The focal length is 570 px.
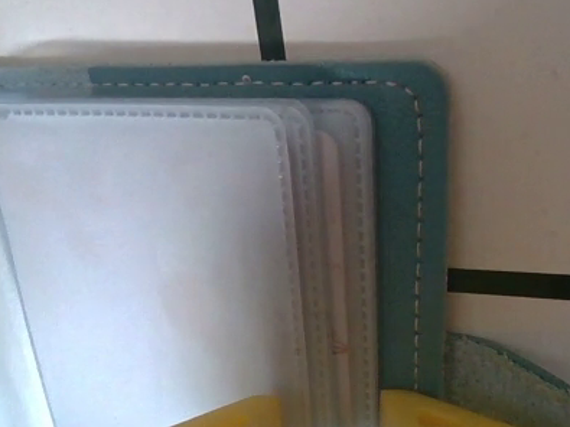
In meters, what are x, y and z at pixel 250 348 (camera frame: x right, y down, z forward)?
(-0.005, 0.021, 0.090)

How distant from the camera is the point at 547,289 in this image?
0.078m

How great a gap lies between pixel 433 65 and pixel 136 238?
0.172 feet

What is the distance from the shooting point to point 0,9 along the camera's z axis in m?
0.101

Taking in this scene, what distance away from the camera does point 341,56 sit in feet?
0.258

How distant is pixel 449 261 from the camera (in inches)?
3.26

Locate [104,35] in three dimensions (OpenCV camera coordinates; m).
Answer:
(-0.029, -0.029, 0.094)

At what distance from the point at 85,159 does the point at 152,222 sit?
0.015 metres

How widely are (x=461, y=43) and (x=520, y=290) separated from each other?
0.036 m

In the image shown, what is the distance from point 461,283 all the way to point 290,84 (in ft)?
0.125

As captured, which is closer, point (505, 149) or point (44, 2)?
point (505, 149)

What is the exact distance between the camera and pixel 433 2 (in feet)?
0.233

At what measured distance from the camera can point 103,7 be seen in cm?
9.2

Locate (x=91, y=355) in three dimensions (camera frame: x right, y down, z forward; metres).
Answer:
(-0.035, 0.026, 0.106)

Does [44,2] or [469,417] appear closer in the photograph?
[469,417]

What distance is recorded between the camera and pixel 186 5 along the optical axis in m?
0.086

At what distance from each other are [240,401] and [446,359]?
0.105 ft

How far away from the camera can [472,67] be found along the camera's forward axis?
7.2 centimetres

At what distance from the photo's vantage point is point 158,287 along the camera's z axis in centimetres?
9.4

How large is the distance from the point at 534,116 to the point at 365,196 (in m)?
0.024
